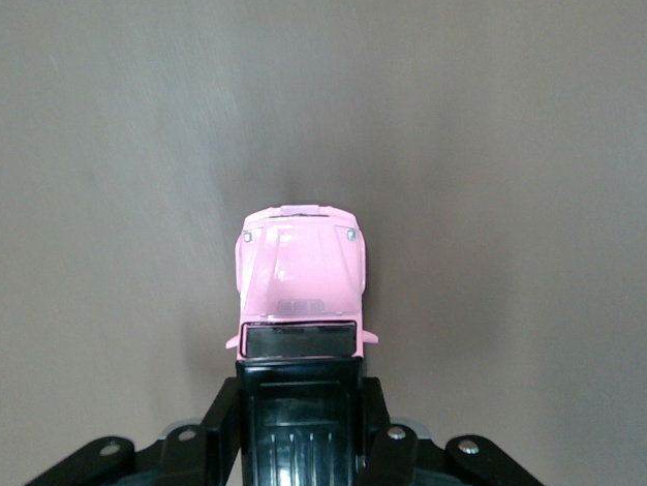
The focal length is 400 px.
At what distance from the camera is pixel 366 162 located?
17.3cm

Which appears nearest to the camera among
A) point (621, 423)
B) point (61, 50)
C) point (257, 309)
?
point (257, 309)

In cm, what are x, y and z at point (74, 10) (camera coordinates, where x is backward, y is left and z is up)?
(-15.9, 9.9, 9.2)

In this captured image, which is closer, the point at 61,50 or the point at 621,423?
the point at 61,50

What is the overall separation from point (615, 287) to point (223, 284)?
0.183m

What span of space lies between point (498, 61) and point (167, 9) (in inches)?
5.51

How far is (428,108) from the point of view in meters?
0.173

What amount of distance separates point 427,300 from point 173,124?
134 millimetres

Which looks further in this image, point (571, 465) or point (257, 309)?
point (571, 465)

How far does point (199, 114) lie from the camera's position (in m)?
0.167

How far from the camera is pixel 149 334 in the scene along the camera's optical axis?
0.175 meters

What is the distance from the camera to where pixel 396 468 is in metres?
0.093

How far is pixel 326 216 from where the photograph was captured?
0.148m

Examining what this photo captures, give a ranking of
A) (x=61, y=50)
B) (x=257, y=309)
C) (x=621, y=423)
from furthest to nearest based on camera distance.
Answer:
(x=621, y=423), (x=61, y=50), (x=257, y=309)

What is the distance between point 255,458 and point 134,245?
99 mm

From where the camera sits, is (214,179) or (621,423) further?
(621,423)

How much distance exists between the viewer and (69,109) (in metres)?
0.163

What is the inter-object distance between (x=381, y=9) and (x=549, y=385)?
0.616 ft

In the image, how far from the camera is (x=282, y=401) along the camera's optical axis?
13.0cm

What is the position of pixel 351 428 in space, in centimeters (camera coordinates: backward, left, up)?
(-13.2, -0.9, -6.2)

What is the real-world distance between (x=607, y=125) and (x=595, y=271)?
67mm

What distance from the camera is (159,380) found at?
0.582 feet

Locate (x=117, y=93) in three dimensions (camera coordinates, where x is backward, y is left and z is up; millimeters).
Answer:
(-164, 84, 61)
